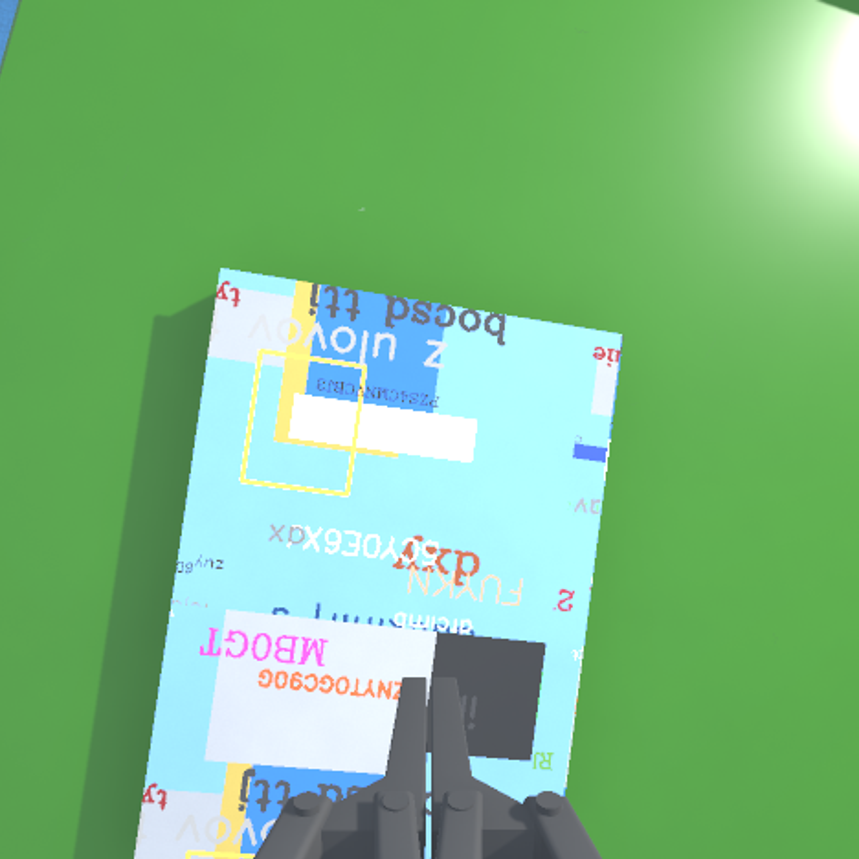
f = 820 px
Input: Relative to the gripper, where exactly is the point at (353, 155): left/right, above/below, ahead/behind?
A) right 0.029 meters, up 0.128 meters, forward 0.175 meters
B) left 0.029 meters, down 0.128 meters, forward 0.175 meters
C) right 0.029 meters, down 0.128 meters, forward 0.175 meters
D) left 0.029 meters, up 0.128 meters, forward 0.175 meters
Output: D
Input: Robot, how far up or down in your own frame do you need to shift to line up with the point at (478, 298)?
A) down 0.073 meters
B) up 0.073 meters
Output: B
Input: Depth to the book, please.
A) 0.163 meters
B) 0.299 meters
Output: B
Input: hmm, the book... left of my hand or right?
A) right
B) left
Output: B
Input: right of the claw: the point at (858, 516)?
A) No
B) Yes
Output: B
